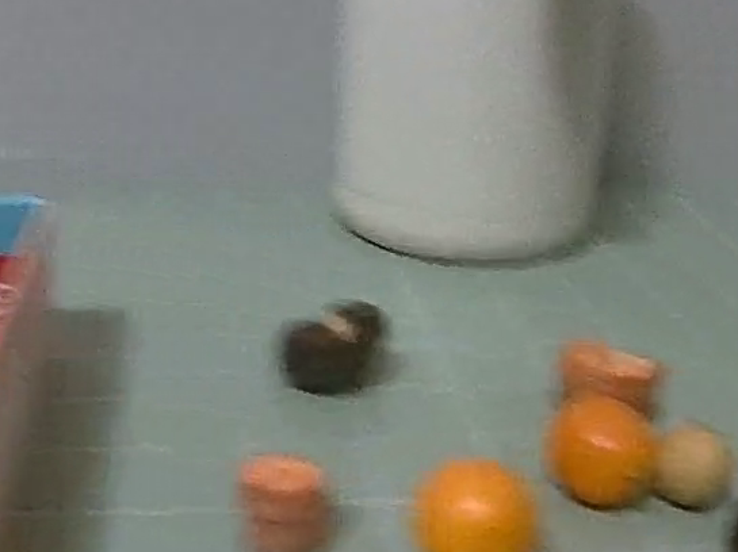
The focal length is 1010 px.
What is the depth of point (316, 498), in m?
0.260
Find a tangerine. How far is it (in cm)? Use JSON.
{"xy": [475, 517], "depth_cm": 24.5}
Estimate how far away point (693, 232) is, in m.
0.526
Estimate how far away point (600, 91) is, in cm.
45.5
